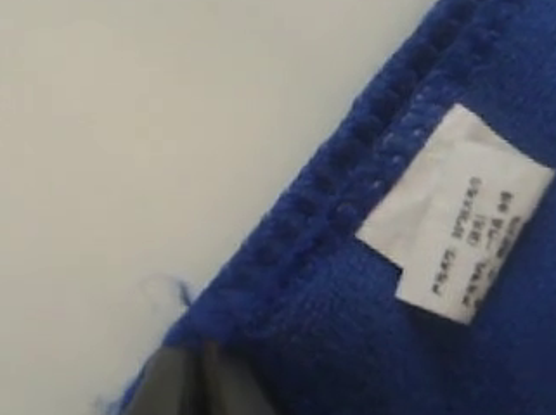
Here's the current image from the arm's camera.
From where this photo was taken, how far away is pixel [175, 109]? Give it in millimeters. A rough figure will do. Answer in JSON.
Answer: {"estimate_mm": 139}
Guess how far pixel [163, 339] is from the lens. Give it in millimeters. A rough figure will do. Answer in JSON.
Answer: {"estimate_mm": 133}
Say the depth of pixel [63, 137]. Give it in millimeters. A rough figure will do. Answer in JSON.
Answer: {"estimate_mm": 137}
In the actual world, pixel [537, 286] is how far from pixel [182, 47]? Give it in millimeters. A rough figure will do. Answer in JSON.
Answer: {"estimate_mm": 68}
